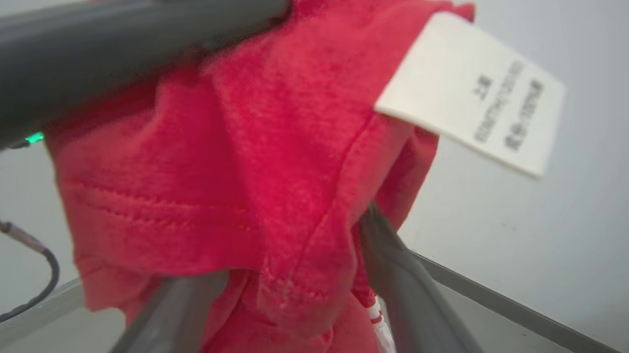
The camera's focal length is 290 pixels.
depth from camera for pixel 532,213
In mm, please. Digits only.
497

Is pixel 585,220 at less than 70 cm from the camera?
Yes

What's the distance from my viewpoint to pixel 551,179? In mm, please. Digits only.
460

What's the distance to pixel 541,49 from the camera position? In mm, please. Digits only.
420

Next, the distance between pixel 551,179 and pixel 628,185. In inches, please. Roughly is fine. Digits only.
4

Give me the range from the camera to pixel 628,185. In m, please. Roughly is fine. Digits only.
0.39

